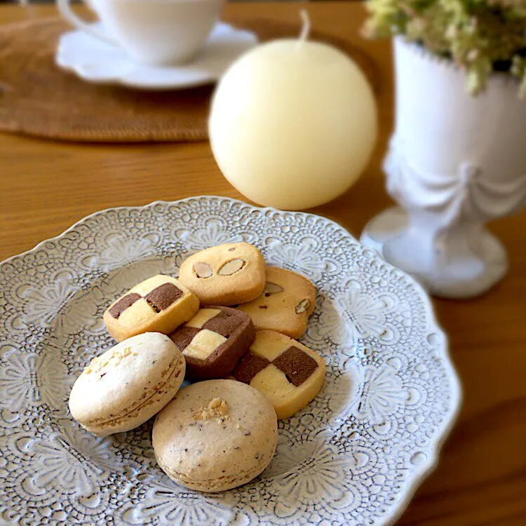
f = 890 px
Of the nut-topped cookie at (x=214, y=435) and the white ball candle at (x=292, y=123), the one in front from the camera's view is the nut-topped cookie.
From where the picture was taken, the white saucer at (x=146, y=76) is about 57 centimetres away.
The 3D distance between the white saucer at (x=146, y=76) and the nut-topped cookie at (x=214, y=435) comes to 30 centimetres.
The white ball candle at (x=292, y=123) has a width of 8 centimetres.
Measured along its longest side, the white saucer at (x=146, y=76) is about 13 centimetres.
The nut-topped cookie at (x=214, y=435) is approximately 4 centimetres in width.
